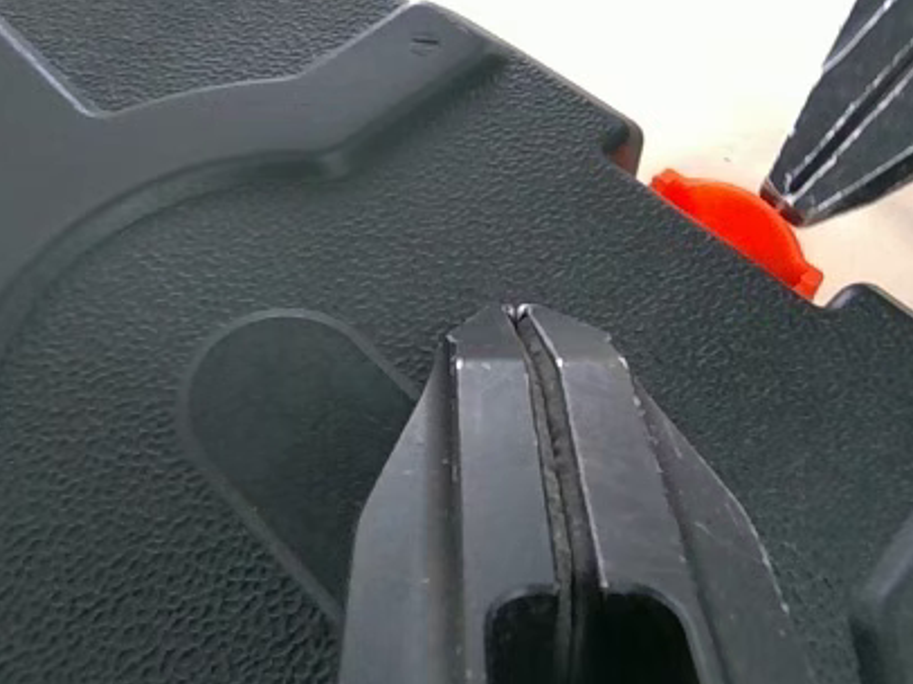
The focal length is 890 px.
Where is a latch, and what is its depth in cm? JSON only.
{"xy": [725, 212], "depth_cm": 12.6}
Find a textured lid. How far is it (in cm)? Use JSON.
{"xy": [64, 336], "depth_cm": 10.5}
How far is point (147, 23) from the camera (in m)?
0.135
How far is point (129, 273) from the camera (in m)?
0.110
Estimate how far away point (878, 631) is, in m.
0.094
